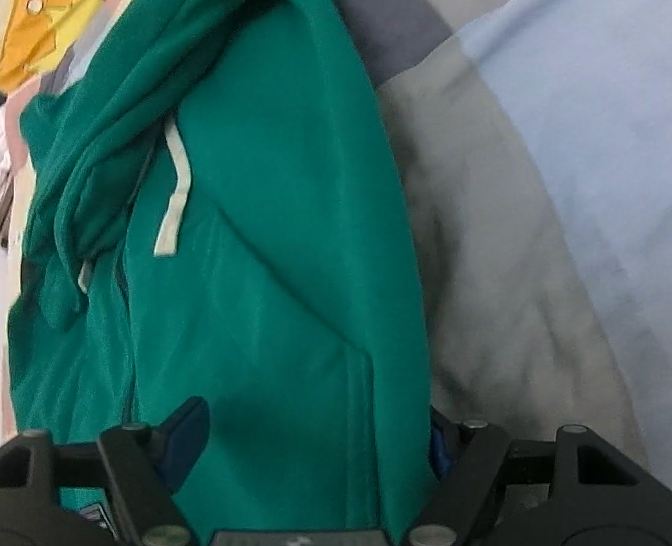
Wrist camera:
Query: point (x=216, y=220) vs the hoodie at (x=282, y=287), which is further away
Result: point (x=216, y=220)
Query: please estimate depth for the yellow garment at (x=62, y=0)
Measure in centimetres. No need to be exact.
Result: 73
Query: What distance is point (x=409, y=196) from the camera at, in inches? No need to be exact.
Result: 8
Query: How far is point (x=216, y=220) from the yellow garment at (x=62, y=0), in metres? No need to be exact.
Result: 0.91
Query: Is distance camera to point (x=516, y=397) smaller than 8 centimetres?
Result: No.
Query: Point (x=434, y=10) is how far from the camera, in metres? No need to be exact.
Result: 0.20
